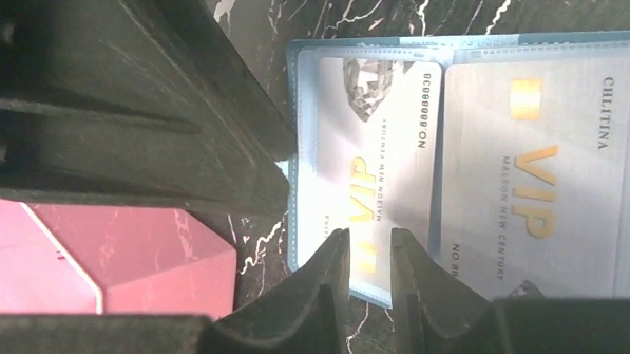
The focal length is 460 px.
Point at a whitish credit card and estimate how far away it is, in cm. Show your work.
Position in the image: (537, 112)
Edge pixels: (443, 175), (622, 179)
Apparent size = sqrt((622 - 443)^2 + (179 - 175)^2) = 179 px
Physical size ≈ 5.3 cm
Depth = focal length * physical size / apparent size = 460 * 5.3 / 179 = 13.6 cm
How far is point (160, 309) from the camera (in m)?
0.216
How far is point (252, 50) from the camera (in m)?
0.217
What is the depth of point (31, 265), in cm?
31.5
